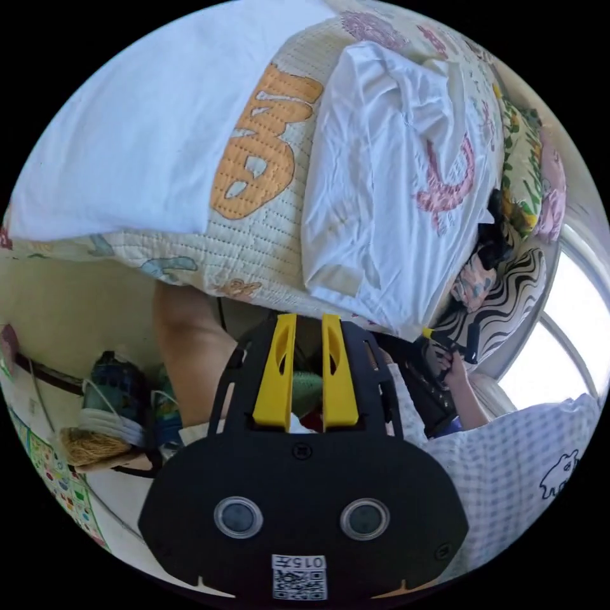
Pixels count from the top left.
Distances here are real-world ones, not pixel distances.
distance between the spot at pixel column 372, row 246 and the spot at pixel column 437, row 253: 28.1 centimeters
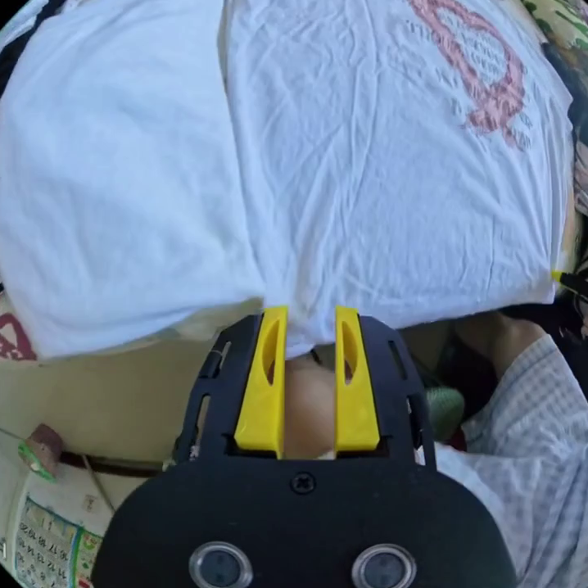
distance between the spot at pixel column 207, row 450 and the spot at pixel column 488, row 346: 67.1 centimeters
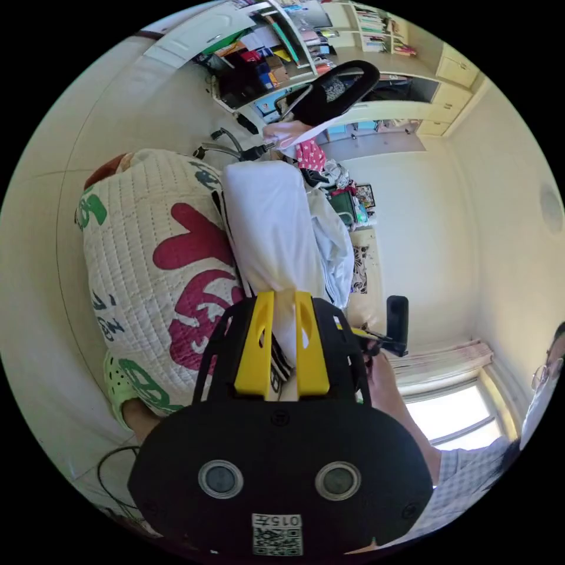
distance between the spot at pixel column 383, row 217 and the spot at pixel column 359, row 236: 50.0 centimeters
